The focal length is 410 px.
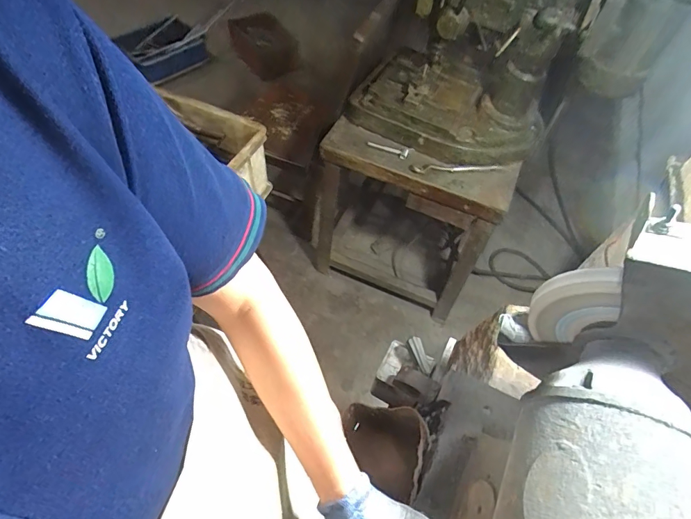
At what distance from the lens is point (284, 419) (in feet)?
1.255

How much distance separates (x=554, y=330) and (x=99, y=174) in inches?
19.26

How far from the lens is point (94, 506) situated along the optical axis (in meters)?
0.206

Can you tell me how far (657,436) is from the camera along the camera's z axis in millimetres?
318

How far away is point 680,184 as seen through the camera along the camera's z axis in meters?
0.890

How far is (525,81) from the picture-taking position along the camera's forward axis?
1.000 m

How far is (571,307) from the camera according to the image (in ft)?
1.460

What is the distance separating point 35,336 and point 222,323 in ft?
0.711

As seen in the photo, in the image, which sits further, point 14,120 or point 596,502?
point 596,502

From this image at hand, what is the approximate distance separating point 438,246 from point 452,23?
3.091ft

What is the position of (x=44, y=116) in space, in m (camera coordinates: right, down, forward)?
(-0.124, -0.059, 0.169)

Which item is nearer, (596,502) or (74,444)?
(74,444)

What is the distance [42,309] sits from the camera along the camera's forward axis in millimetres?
169

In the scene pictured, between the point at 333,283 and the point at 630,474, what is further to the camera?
the point at 333,283

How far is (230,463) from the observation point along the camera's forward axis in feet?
1.104

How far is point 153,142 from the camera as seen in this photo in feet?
0.745

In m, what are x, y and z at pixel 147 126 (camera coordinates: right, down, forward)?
(-0.108, -0.072, 0.223)

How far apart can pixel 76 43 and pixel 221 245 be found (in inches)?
5.54

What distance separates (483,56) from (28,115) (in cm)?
142.6

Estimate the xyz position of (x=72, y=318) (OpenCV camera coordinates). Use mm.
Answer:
(-121, 26, 182)

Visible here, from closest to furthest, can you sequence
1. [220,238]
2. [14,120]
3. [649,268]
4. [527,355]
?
[14,120]
[220,238]
[649,268]
[527,355]

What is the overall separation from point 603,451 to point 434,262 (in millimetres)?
1465

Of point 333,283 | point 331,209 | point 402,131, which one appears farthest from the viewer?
point 333,283
